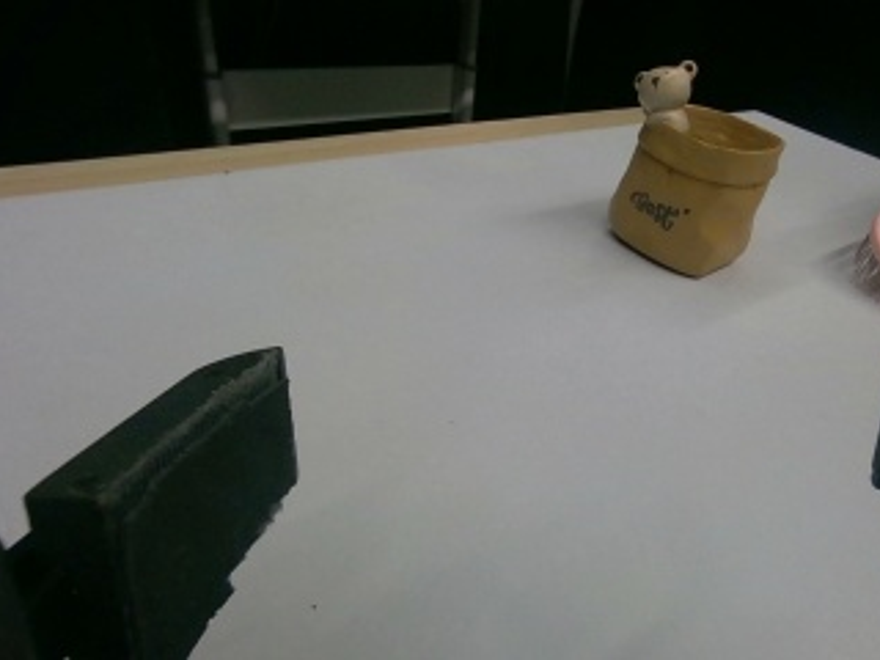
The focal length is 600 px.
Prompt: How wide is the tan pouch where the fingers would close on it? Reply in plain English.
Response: Something like 0.076m.

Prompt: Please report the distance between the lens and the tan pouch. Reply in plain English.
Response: The tan pouch sits about 0.314m away.

